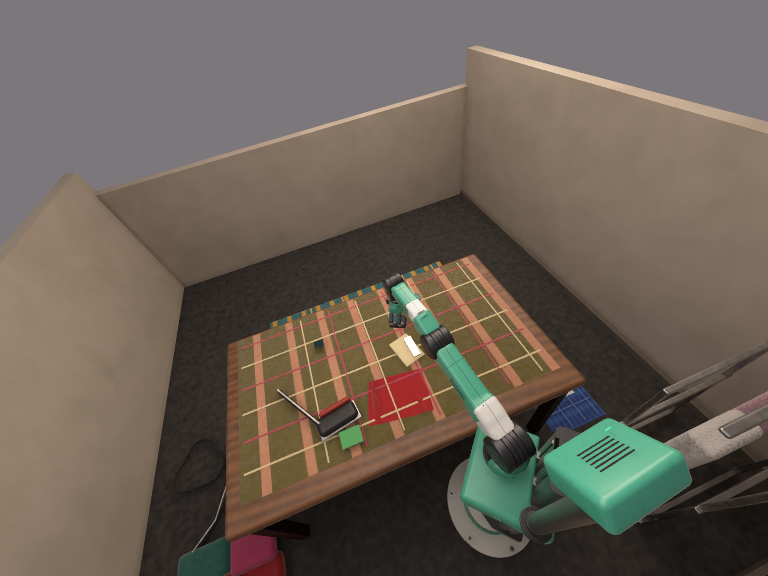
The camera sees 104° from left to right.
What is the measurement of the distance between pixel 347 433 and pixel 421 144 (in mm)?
2968

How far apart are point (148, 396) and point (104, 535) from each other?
0.908 meters

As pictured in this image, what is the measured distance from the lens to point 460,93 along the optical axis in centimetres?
304.4

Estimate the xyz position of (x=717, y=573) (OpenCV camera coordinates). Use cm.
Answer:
(161.9, 138.6, 146.9)

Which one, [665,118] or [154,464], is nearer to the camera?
[665,118]

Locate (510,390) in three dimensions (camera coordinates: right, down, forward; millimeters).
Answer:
(594, 481, 1421)

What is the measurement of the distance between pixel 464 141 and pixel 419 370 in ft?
9.476

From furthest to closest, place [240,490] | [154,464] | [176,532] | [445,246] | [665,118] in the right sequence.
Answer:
1. [445,246]
2. [154,464]
3. [176,532]
4. [665,118]
5. [240,490]

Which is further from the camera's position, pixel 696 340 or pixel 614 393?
pixel 614 393

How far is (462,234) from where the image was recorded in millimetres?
3377

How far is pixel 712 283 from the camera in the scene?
63.54 inches

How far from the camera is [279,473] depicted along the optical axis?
52.43 inches

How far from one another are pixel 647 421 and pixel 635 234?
1162mm

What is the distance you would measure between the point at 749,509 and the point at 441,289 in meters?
1.975

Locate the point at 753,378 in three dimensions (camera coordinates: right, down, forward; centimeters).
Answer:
(193.9, 47.5, 158.8)

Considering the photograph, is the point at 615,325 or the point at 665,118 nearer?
the point at 665,118

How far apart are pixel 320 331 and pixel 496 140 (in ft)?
8.102

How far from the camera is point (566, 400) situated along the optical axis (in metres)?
2.076

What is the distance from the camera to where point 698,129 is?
1.446m

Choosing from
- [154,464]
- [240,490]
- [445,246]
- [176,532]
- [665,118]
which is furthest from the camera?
[445,246]

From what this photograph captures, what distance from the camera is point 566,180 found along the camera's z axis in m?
2.283

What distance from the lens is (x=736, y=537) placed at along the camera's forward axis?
5.047 feet

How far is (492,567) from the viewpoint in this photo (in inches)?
62.90
